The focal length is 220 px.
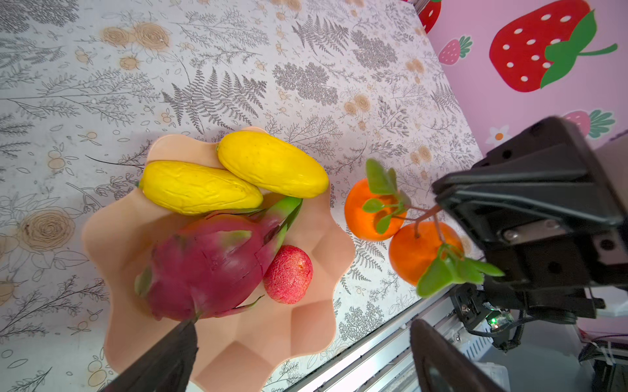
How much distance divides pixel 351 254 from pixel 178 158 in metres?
0.212

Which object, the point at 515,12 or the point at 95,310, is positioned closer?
the point at 95,310

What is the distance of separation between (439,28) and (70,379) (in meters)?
1.009

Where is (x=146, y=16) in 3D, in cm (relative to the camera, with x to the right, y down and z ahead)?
(-21.8, -24.1, 30.1)

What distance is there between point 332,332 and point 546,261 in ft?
0.590

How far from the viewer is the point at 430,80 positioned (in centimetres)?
56.3

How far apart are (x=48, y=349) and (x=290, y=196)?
250 millimetres

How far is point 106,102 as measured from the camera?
0.255 m

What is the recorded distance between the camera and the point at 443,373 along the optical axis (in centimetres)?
7.5

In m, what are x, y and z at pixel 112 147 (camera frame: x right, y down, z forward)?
(-0.217, -0.060, 0.246)

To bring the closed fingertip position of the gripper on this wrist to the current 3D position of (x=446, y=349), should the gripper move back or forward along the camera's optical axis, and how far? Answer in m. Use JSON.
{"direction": "back", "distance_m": 0.019}

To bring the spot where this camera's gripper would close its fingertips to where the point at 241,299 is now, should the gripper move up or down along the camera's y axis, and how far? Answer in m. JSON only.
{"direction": "down", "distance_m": 0.029}

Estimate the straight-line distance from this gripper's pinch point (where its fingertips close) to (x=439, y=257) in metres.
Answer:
0.104

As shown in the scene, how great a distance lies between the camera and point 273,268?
0.755 ft

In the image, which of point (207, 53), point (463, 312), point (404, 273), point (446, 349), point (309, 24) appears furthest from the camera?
point (309, 24)

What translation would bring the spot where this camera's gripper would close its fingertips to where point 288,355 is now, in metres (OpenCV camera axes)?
(-0.016, 0.091, 0.127)

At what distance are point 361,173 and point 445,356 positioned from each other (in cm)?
33.2

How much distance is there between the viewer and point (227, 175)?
0.763ft

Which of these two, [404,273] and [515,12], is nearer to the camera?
[404,273]

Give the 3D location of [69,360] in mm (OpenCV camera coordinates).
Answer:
(-208, 129, 192)

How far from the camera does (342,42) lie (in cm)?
45.9

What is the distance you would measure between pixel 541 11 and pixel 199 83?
75.4 centimetres

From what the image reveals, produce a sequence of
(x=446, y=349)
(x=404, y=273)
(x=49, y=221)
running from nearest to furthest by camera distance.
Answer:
(x=446, y=349), (x=404, y=273), (x=49, y=221)

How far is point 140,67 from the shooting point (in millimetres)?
280

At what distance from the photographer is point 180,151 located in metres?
0.221

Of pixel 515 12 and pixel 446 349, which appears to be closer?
pixel 446 349

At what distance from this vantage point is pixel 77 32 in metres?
0.261
